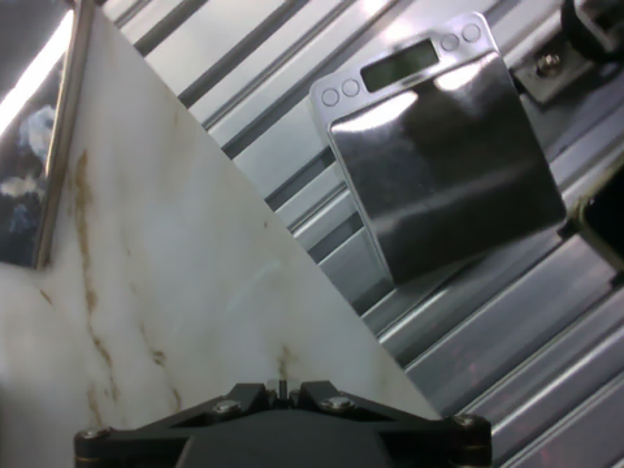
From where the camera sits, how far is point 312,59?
342 millimetres

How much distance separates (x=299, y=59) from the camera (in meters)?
0.342

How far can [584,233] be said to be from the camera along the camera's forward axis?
33.7cm

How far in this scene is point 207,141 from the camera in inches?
13.54

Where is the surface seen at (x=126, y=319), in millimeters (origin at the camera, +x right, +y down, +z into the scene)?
(-111, 51, 348)

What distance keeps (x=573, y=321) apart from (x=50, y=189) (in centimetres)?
31.3

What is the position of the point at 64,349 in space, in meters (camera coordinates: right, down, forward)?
(-0.149, 0.069, 0.350)

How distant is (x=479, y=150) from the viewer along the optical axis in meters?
0.328

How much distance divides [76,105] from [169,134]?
5.8cm

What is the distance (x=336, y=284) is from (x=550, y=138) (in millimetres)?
148

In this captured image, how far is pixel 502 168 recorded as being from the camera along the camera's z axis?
328 mm

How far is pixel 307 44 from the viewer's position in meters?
0.342

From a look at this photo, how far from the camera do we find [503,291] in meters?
0.343

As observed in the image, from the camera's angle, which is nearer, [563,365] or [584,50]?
[584,50]

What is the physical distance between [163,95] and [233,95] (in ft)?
0.136

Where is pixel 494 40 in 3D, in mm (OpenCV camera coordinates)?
(101, -106, 327)

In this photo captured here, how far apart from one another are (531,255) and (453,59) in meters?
0.120

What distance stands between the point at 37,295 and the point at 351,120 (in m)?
0.214

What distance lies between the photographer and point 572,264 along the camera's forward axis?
34.1cm

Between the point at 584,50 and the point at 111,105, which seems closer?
the point at 584,50
